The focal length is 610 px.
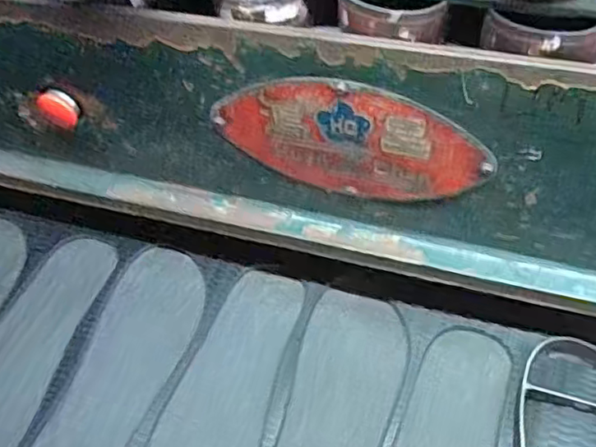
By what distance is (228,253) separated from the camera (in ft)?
2.286

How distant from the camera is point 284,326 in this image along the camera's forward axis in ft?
2.125

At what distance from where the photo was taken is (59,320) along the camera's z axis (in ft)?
2.237

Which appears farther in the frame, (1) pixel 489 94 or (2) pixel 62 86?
(2) pixel 62 86

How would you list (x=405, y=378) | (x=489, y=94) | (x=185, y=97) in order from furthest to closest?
(x=405, y=378), (x=185, y=97), (x=489, y=94)

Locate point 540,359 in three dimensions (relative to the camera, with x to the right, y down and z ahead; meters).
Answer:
(0.236, 0.132, 0.578)

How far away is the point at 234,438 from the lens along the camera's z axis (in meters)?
0.585

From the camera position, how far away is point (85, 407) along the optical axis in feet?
2.022

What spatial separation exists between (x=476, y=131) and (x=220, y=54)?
0.203 m

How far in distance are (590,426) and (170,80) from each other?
0.475 m

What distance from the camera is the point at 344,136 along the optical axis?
1.642 feet

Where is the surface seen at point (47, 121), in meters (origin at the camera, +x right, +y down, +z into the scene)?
(-0.248, -0.102, 0.628)

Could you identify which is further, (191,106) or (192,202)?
(192,202)

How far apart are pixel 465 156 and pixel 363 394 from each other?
0.258m

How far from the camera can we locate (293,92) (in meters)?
0.482

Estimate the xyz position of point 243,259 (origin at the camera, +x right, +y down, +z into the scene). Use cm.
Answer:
(-5.9, 4.0, 69.3)

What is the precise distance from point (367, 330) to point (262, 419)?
0.447 ft

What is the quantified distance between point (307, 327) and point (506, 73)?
345mm

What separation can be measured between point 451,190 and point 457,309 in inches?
6.65

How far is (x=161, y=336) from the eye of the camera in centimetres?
65.8

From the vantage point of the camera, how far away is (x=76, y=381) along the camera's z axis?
635 millimetres

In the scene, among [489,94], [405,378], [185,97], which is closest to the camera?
[489,94]
